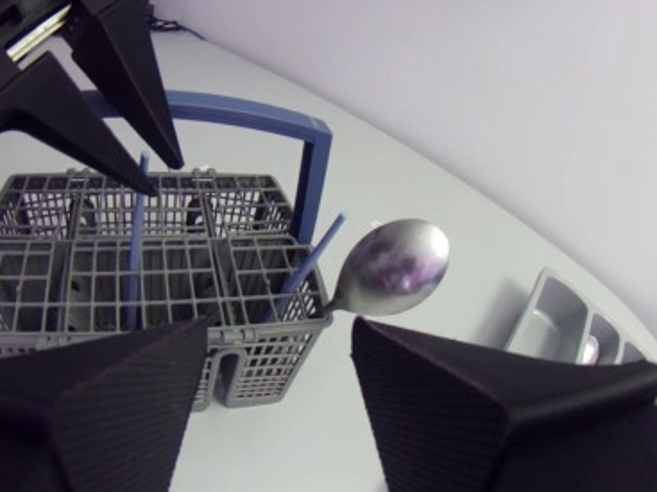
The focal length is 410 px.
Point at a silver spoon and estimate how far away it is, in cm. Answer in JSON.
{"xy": [394, 267], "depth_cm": 18.6}
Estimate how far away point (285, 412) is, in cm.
30.3
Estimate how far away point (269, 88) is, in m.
0.793
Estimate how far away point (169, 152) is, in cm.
17.1
